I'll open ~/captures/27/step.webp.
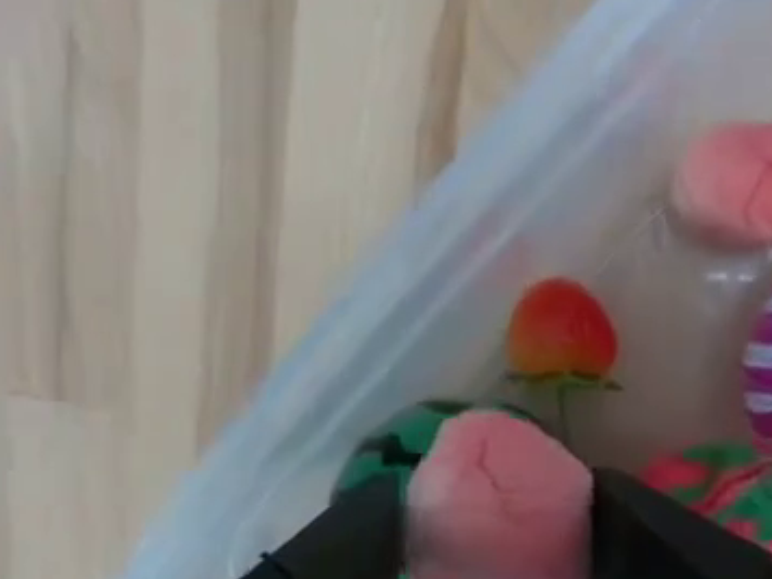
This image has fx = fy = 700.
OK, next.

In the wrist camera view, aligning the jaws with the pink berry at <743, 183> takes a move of 0.054 m right and 0.043 m up.
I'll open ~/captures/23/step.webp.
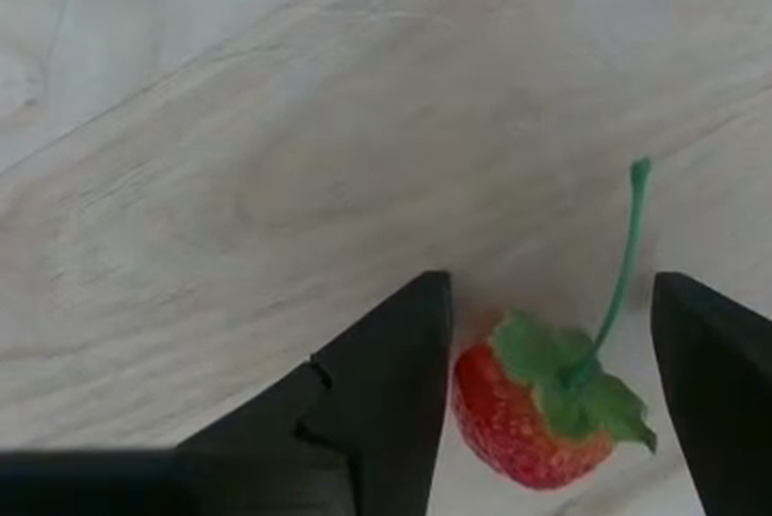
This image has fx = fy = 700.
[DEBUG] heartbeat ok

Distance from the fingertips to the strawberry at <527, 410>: 0.016 m.
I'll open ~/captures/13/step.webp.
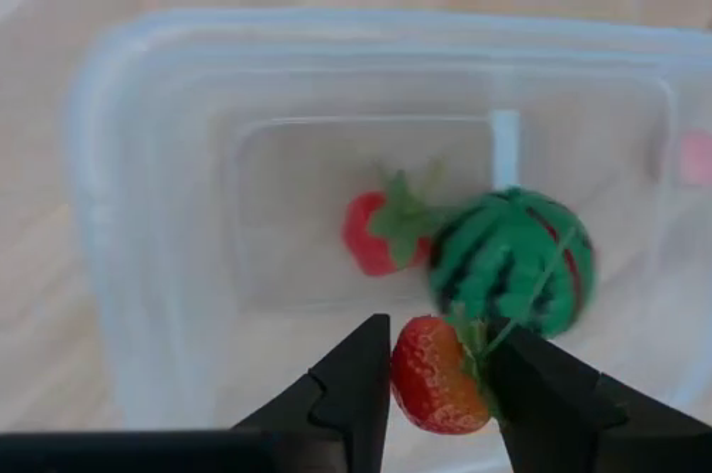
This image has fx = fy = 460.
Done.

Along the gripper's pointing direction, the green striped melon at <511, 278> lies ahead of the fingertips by 0.047 m.
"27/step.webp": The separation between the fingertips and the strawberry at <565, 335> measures 0.050 m.
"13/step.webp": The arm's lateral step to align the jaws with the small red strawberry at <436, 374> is 0.003 m left.
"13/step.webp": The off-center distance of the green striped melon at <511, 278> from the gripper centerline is 0.027 m right.
